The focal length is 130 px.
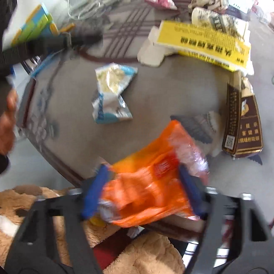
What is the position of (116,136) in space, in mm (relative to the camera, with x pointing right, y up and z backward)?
(-25, 1, -162)

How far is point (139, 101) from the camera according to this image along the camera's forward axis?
156mm

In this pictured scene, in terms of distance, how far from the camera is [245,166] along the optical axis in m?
0.105

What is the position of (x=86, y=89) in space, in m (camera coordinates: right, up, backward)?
(-0.082, 0.077, -0.190)

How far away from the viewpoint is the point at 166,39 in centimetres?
11.8

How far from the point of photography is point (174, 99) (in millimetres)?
141

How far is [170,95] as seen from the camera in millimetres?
143

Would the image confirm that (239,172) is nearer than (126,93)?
Yes

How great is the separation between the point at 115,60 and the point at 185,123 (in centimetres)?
14.4

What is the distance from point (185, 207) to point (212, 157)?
0.063 meters

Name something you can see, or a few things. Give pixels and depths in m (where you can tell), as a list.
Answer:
- table (165,101): 0.144 m
- brown carton (243,126)
- orange wrapper (150,185)

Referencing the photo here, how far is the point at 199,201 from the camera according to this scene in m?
0.064

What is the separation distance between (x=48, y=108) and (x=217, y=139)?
306 mm

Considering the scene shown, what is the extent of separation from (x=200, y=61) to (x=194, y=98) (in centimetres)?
5.6

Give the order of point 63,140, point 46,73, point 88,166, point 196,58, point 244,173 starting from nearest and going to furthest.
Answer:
point 244,173
point 196,58
point 88,166
point 63,140
point 46,73

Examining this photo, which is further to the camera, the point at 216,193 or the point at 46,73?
the point at 46,73

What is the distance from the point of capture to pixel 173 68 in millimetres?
143

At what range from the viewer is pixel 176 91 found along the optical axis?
0.141 m
